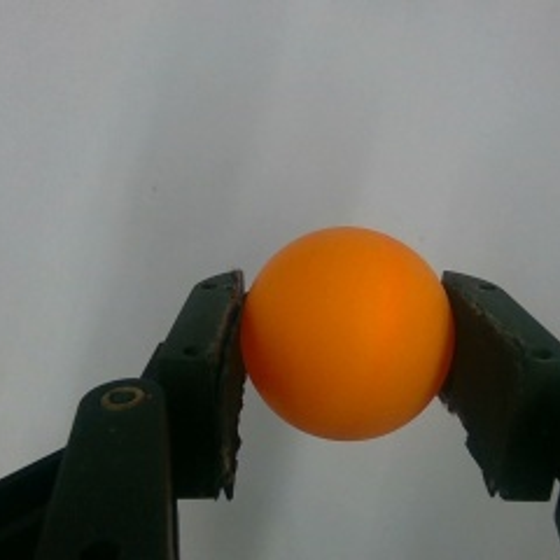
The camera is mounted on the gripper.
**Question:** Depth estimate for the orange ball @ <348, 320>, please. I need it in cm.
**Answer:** 7.5 centimetres

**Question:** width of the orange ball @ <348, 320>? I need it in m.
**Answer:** 0.034 metres

